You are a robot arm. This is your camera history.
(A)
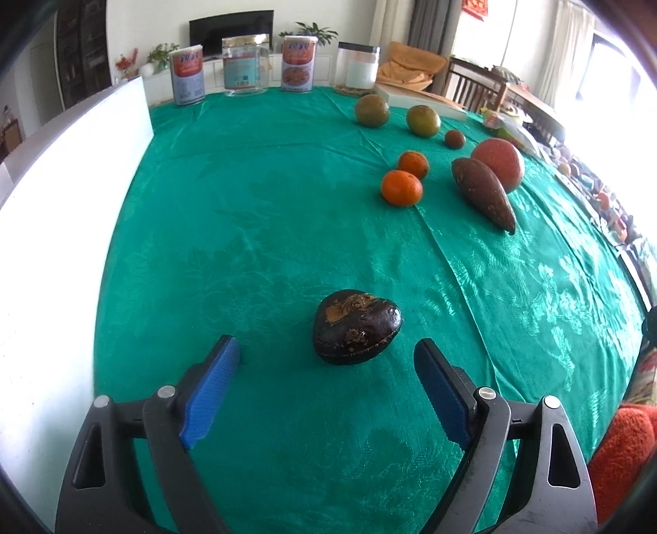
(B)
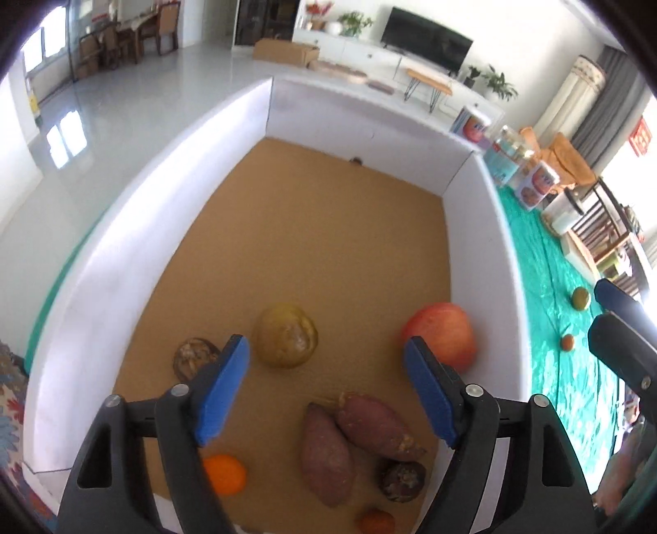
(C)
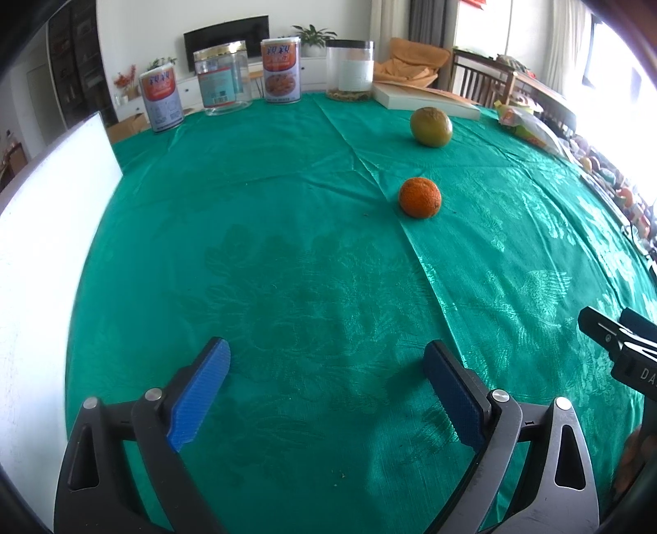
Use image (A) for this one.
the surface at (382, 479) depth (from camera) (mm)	86
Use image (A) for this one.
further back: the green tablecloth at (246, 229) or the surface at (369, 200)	surface at (369, 200)
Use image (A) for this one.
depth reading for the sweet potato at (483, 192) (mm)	197
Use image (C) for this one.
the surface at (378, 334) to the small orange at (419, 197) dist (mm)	99
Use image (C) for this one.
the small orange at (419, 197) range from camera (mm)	161
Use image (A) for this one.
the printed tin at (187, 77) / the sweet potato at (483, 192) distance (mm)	494
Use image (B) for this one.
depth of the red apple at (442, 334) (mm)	172
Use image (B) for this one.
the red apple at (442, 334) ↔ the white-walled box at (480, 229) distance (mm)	129
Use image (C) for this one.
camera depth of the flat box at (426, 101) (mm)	337
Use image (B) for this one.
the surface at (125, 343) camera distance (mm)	161
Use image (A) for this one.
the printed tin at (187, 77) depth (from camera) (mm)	303
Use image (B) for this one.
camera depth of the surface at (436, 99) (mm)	1940
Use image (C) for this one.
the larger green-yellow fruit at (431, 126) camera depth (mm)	228
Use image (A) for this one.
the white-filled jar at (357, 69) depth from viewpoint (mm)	367
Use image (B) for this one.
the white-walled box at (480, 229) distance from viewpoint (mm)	226
